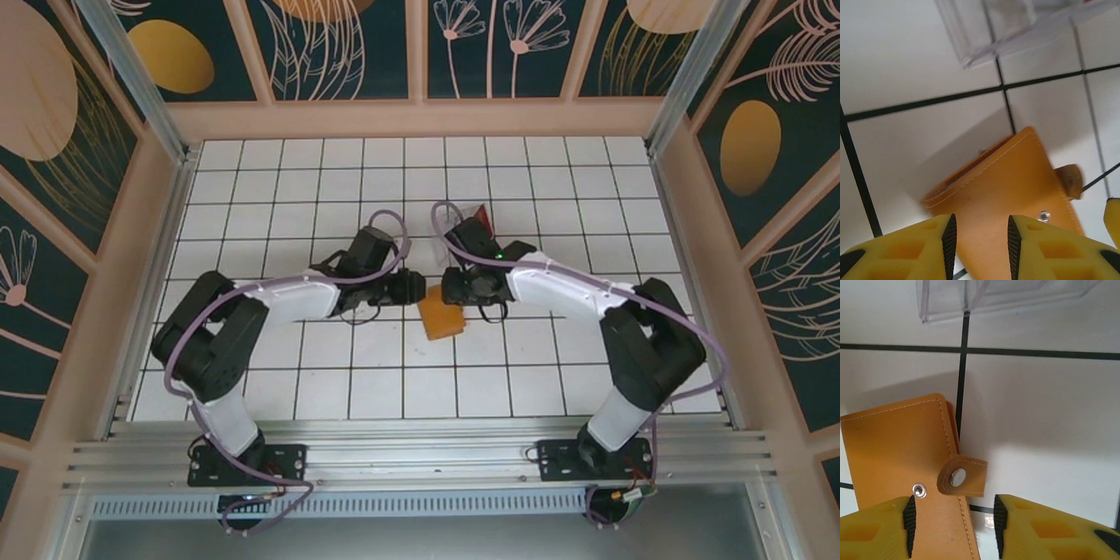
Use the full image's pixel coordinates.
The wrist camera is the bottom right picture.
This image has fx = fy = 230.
**Question:** Left or right: which way must the jaws travel to line up with the card holder at pixel (x=900, y=449)? Answer in a sentence.
**Answer:** The lateral correction needed for the card holder at pixel (x=900, y=449) is to the left.

**Question:** What's the depth to the card holder at pixel (x=900, y=449)? Answer in a sentence.
**Answer:** The z-distance from the camera to the card holder at pixel (x=900, y=449) is 13.4cm.

